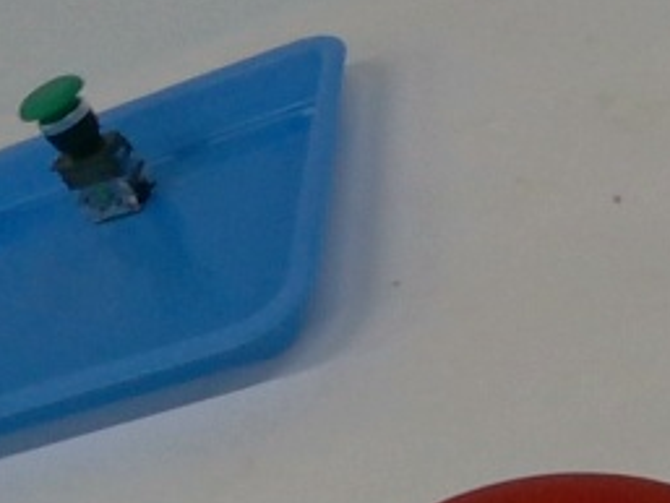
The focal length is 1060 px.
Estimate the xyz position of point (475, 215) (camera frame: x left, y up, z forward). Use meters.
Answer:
(-0.064, 0.016, 0.474)

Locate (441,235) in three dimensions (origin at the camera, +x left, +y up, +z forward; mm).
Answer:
(-48, 7, 471)

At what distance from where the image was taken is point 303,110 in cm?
61.7

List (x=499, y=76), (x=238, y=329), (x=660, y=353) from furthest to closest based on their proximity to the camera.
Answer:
(x=499, y=76)
(x=238, y=329)
(x=660, y=353)

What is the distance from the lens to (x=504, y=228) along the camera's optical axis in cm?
45.8

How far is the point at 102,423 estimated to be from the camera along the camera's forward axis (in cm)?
46.7

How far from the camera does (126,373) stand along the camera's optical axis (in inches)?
17.23

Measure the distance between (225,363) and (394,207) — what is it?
0.12 meters

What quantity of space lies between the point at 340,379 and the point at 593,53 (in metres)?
0.24

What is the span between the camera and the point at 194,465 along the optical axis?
42.1 centimetres

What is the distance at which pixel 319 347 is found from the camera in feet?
1.46

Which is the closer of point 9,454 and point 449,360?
point 449,360

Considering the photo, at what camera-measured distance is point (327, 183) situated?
0.49 meters

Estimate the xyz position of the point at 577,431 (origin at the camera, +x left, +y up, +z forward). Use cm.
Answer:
(-8.3, -6.2, 35.1)

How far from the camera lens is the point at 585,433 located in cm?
34.8

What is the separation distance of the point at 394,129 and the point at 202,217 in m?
0.11

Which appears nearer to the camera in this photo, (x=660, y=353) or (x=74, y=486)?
(x=660, y=353)

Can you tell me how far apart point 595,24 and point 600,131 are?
0.351 feet

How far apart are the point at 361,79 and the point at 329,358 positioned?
0.785ft

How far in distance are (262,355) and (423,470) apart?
108 mm

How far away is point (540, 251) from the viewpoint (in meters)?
0.43

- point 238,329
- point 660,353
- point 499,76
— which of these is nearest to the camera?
point 660,353

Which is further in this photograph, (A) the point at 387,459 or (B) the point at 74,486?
(B) the point at 74,486
